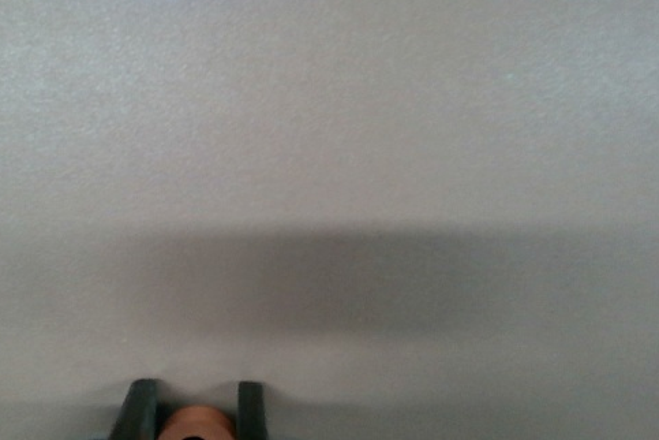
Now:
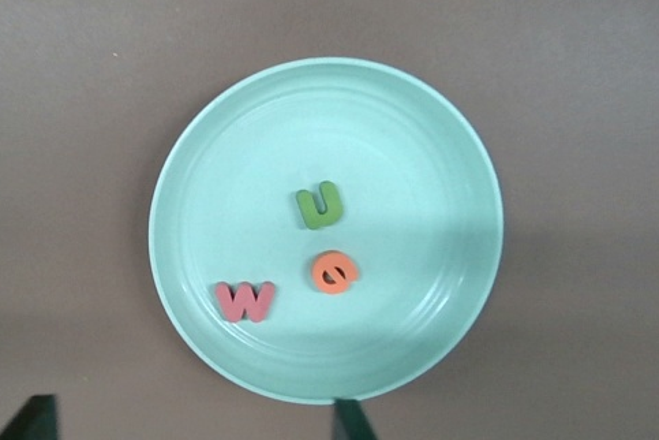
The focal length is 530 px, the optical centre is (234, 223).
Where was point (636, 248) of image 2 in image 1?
out of view
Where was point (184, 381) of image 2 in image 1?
out of view
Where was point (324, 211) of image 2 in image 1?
out of view
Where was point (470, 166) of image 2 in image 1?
out of view
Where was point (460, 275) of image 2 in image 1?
out of view
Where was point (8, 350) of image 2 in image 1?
out of view
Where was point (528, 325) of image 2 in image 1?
out of view
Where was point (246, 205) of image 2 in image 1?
out of view
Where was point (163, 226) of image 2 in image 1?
out of view
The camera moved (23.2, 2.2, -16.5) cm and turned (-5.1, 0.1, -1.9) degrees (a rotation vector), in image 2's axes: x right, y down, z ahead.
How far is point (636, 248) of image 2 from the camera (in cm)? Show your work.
Same point in image 1: out of view, so can't triangulate
Depth ≈ 32.0 cm
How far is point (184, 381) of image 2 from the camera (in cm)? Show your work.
Same point in image 1: out of view, so can't triangulate
Depth ≈ 34.1 cm
